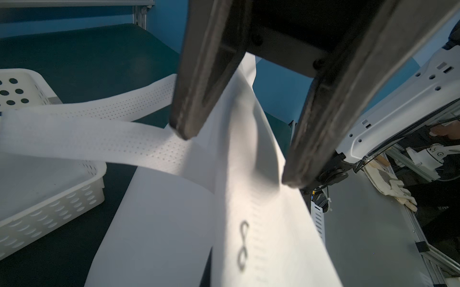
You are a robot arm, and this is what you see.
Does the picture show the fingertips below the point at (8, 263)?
no
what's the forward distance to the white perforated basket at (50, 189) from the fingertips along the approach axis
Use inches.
around 4.7 in
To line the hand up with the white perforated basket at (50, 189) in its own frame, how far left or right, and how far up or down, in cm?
left: 25.3 cm; down: 5.9 cm
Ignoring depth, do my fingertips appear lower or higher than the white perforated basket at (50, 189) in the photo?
lower
